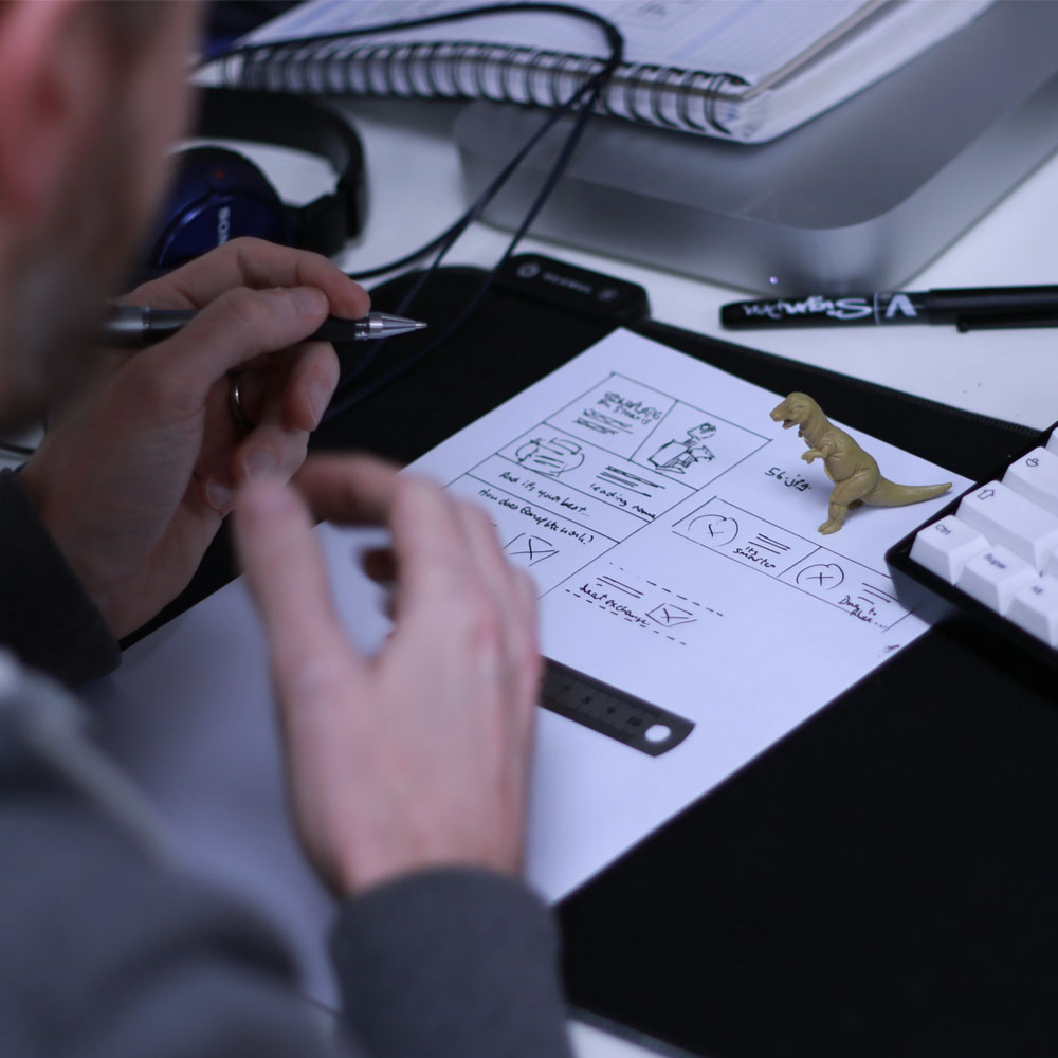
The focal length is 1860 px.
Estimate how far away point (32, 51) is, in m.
0.459
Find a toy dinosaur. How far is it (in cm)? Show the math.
Position in the image: (845, 463)
Endpoints: (778, 406), (900, 506)
Size in the image = √((900 - 778)² + (506 - 406)²) = 158 px
Physical size ≈ 5.2 cm
Distance = focal length × physical size / size in the image = 1860 × 5.2 / 158 = 61.2 cm
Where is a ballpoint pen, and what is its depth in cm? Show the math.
Position in the image: (170, 321)
Endpoints: (104, 327), (421, 327)
Size in the image = 421 - 104 = 317 px
Physical size ≈ 11.1 cm
Distance = focal length × physical size / size in the image = 1860 × 11.1 / 317 = 65.1 cm
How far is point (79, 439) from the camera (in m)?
0.635
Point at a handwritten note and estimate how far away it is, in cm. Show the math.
Position in the image: (618, 605)
Endpoints: (154, 796), (929, 466)
Size in the image = √((929 - 154)² + (796 - 466)²) = 842 px
Physical size ≈ 27.5 cm
Distance = focal length × physical size / size in the image = 1860 × 27.5 / 842 = 60.7 cm
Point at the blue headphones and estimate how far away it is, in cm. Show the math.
Position in the image: (247, 192)
Endpoints: (162, 215), (359, 145)
Size in the image = √((359 - 162)² + (215 - 145)²) = 209 px
Physical size ≈ 8.7 cm
Distance = focal length × physical size / size in the image = 1860 × 8.7 / 209 = 77.4 cm
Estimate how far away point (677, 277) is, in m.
0.760
